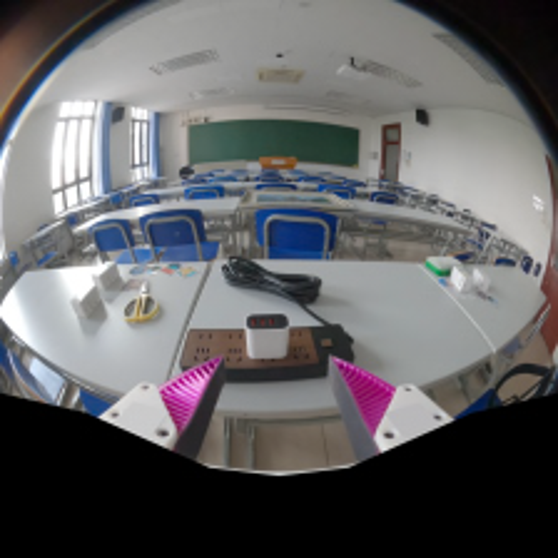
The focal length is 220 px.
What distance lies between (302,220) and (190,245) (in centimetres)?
63.0

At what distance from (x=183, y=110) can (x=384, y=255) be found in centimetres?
696.6

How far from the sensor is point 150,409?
7.0cm

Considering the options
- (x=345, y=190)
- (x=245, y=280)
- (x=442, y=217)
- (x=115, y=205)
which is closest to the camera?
(x=245, y=280)

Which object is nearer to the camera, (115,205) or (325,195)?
(325,195)

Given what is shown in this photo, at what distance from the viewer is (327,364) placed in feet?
0.833

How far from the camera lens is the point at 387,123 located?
4843mm

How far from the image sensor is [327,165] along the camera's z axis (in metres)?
6.303

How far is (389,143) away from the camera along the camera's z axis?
5.138 m

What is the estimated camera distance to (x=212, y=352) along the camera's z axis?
25.8cm

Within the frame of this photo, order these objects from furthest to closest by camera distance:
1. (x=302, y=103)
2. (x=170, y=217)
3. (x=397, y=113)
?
(x=302, y=103) > (x=397, y=113) > (x=170, y=217)

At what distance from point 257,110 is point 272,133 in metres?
0.927

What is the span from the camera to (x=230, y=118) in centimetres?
518.8

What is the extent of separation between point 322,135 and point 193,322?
23.889 feet

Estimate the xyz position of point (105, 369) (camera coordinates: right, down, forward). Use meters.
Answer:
(-0.271, 0.143, 0.231)

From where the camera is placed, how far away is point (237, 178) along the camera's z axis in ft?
8.765

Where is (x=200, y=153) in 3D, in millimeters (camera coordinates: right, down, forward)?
(-2439, -3869, 5625)

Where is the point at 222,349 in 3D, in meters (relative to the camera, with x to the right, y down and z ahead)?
(-0.072, 0.092, 0.263)

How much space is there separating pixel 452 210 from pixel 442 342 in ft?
11.580

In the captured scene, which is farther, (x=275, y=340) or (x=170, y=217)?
(x=170, y=217)

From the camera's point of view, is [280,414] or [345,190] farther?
[345,190]

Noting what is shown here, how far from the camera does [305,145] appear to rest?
5905 mm

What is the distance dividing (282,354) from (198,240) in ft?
3.186
